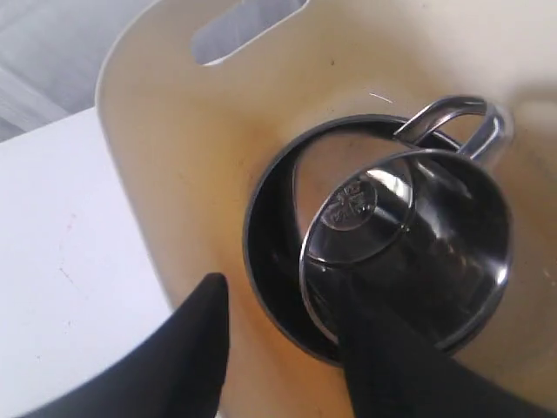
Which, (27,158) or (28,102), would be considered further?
(28,102)

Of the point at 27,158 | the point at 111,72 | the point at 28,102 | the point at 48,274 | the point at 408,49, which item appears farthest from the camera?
the point at 28,102

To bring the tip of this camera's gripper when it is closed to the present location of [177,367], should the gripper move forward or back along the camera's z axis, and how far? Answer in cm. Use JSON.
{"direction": "back", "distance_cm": 4.6}

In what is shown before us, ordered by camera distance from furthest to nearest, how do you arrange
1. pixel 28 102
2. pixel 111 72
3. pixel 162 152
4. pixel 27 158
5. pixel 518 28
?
1. pixel 28 102
2. pixel 27 158
3. pixel 162 152
4. pixel 111 72
5. pixel 518 28

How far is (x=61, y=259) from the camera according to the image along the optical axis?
1.134ft

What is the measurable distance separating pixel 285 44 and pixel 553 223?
0.188 metres

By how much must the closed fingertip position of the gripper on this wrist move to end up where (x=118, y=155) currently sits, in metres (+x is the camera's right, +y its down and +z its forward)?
(-0.070, -0.047, 0.065)

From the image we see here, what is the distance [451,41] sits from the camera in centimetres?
22.6

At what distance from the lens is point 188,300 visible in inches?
3.89

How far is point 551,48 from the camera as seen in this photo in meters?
0.167

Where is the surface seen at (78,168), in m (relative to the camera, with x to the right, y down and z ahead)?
(-0.174, -0.019, 0.379)

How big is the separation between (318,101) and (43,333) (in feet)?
0.885

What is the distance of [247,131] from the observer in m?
0.309

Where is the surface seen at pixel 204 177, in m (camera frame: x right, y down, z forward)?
(-0.046, -0.008, 0.268)

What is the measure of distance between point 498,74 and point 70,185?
33.3cm

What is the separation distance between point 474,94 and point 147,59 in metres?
0.172

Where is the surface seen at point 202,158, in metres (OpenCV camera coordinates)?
(-0.047, -0.019, 0.270)

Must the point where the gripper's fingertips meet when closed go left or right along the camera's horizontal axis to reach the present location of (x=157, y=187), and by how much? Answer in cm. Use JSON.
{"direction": "left", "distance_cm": 5.8}

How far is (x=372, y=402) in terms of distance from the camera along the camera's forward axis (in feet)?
0.276

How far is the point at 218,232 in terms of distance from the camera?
25.3 centimetres

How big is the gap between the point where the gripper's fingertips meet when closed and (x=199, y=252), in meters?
0.095

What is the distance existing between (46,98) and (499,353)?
1.537ft

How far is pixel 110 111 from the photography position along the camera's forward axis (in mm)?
196

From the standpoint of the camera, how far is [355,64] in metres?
0.301

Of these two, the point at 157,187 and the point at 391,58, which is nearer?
the point at 157,187

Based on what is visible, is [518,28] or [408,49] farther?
[408,49]

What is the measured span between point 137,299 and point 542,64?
284 mm
